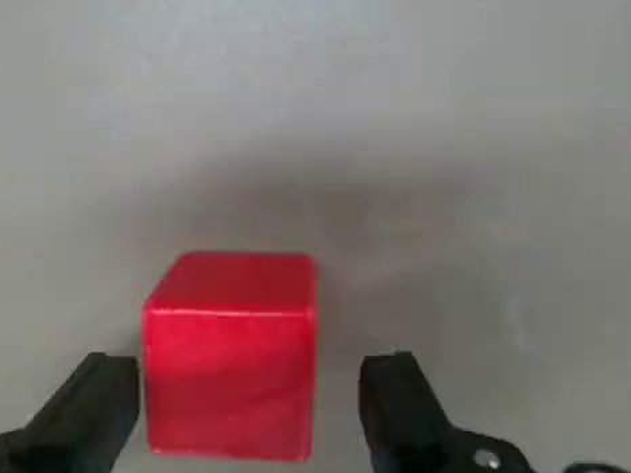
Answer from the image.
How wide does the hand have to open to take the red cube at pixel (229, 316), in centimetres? 4.3cm
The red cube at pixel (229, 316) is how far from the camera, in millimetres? 127mm
